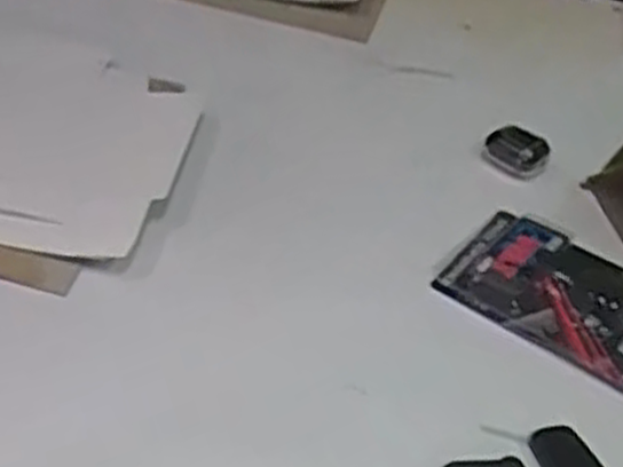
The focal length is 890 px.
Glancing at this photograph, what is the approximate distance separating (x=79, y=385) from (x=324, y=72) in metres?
0.431

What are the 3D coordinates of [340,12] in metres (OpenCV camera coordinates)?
(0.030, -0.238, 0.965)

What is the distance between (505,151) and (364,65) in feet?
0.561

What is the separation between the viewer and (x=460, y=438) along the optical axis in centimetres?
53.9

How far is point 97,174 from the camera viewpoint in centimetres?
70.6

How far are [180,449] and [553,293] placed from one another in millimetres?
286

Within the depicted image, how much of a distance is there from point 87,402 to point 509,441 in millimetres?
244

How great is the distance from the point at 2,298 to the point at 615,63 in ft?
2.164

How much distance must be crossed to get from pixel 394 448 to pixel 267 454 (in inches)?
2.86

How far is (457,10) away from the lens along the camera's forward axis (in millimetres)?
957

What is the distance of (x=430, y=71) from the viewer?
0.865 meters

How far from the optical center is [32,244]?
602 millimetres

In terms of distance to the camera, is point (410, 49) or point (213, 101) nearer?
point (213, 101)

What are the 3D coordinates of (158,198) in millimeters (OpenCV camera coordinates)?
(-111, -25, 643)

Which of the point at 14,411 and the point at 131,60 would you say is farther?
the point at 131,60

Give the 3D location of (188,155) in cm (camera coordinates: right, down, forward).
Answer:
(-9.6, -6.1, 68.5)

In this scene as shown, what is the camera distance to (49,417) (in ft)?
1.653

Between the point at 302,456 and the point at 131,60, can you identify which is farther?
the point at 131,60

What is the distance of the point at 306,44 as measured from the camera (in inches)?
35.00

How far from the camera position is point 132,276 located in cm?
59.6

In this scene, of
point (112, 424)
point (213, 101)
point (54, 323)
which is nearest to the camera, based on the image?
point (112, 424)

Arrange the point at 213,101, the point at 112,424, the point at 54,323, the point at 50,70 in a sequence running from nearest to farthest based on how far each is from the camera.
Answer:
the point at 112,424 < the point at 54,323 < the point at 213,101 < the point at 50,70

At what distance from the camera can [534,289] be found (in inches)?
25.37
